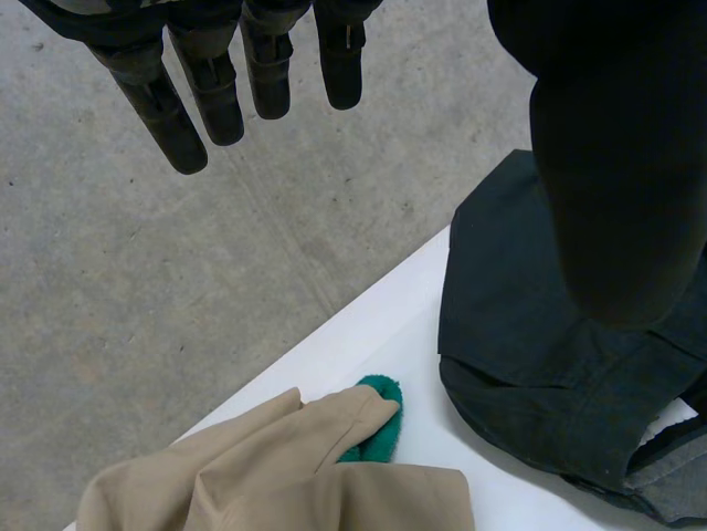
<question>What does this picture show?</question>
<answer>A black robotic hand is held above a white surface with some fabric items on it, next to a bare concrete floor.</answer>
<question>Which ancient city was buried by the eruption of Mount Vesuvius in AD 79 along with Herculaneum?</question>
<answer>Pompeii</answer>
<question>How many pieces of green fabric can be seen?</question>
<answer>There is one piece of green fabric.</answer>
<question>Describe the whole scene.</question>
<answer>Black robotic fingers reach in from the top of the view, over a plain grey concrete floor and a white surface. On the white surface are a tan cloth with a bit of fuzzy green fabric poking out from under it, and a dark fabric item to the right.</answer>
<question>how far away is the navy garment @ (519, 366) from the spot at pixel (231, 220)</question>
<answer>17.5 inches</answer>
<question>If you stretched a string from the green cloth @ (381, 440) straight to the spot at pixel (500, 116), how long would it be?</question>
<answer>27.9 inches</answer>
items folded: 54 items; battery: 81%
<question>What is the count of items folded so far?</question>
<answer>So far, 54 items have been folded.</answer>
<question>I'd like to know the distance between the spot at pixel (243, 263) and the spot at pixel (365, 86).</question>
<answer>13.5 inches</answer>
